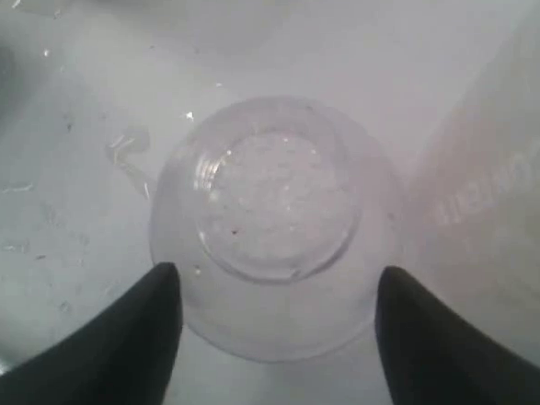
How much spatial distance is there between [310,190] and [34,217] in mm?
103

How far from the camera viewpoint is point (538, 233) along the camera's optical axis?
0.524 feet

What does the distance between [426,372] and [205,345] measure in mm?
86

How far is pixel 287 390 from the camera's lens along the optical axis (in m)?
0.153

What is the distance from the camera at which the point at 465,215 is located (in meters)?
0.162

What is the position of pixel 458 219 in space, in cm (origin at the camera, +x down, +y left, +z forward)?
(0.6, -6.7, 16.1)

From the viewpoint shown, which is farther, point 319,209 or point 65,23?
point 65,23

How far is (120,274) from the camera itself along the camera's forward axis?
0.164 m

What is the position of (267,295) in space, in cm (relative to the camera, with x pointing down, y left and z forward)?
(3.0, 0.1, 14.7)

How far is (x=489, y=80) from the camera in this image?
17.6cm

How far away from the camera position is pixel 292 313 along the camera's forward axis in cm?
14.7

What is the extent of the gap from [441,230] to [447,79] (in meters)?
0.061

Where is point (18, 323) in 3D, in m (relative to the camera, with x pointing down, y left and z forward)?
(0.041, 0.085, 0.157)

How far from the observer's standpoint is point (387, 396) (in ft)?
0.496

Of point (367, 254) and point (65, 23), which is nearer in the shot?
point (367, 254)

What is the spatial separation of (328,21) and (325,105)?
1.49 inches

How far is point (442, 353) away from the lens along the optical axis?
81 millimetres

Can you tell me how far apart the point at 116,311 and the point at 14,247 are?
0.100 metres

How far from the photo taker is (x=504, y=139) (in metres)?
0.169

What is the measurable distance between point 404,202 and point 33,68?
157 mm
